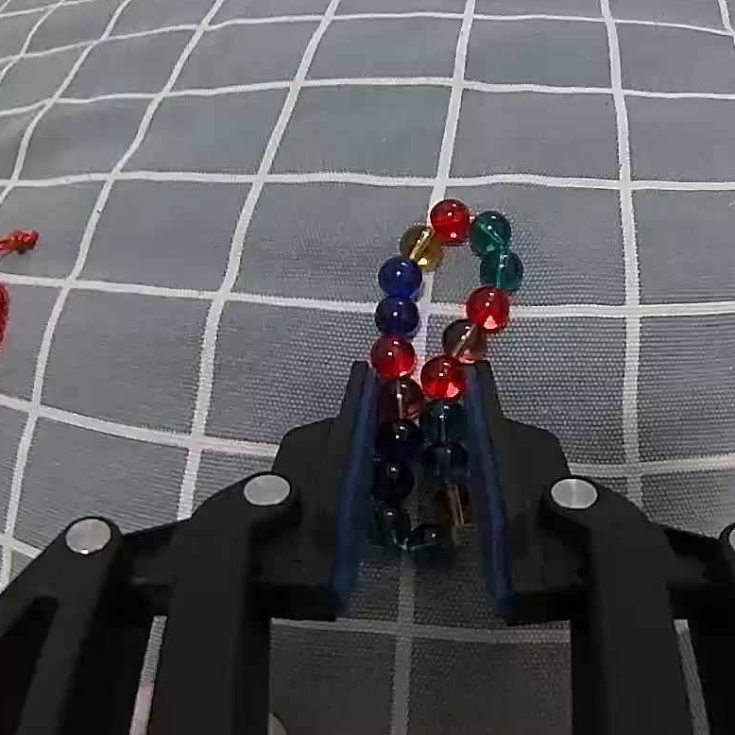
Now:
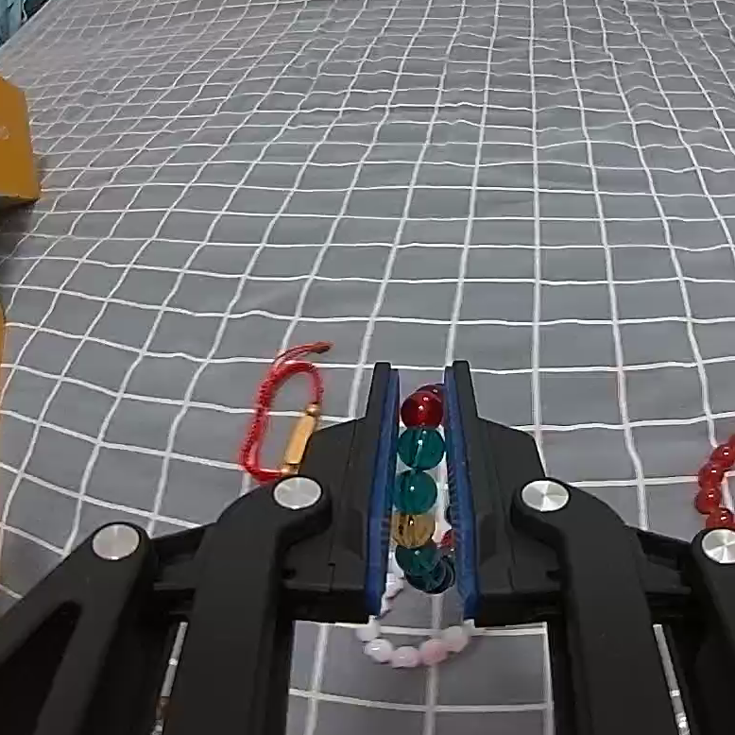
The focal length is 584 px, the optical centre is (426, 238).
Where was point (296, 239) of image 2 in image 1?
[63, 38]
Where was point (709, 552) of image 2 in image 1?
on the gripper
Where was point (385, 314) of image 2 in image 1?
[143, 162]
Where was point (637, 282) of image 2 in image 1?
[676, 98]
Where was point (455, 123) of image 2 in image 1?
out of view
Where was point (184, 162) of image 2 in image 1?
out of view
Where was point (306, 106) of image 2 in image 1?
out of view
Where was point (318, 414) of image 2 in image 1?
out of view
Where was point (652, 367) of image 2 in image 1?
[708, 307]
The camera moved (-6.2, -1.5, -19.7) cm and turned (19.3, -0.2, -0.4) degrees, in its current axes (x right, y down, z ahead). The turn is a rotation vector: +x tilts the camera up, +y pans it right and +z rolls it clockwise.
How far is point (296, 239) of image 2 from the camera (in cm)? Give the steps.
Same point in image 1: (63, 38)
Lens distortion: too large to triangulate
Depth by eye ≈ 42.3 cm
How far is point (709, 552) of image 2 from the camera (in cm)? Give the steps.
Same point in image 1: it moves with the camera, so can't triangulate
Depth by eye ≈ 6.0 cm
